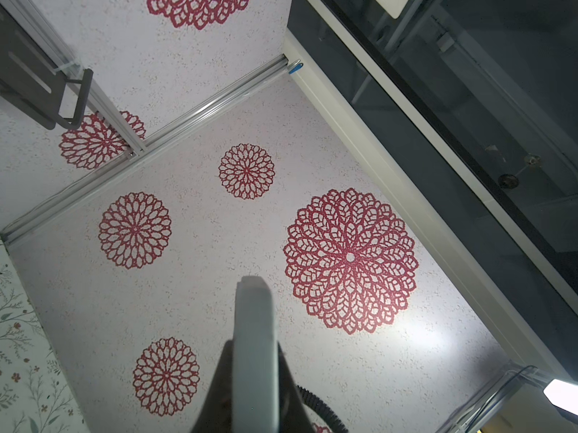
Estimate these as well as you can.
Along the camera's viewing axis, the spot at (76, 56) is 374 mm out.
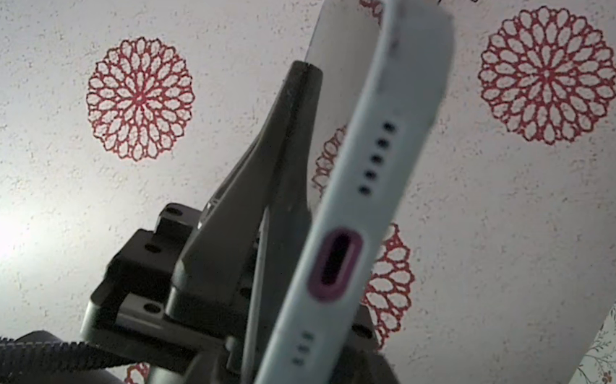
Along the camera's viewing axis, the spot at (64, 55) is 707 mm out.
